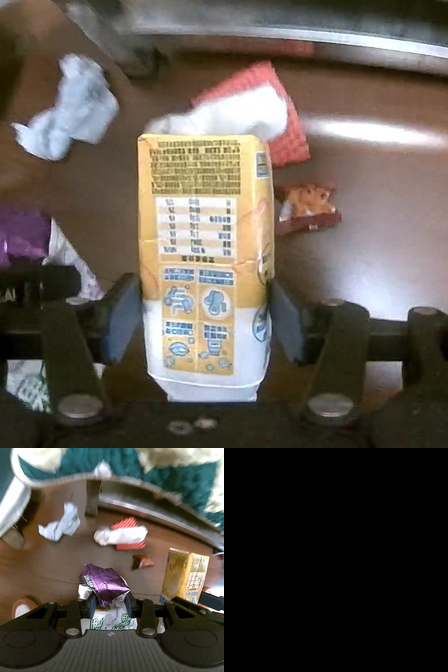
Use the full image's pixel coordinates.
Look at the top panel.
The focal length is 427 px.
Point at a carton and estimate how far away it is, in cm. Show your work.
Location: (208, 253)
Opposite edges: (139, 267), (274, 267)
Span in pixels = 274 - 139 = 135 px
True span ≈ 4.3 cm
Distance from the camera = focal length · true span / span in pixels = 427 · 4.3 / 135 = 13.6 cm
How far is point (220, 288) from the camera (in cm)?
12.8
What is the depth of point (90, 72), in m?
0.426
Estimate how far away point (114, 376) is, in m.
0.370
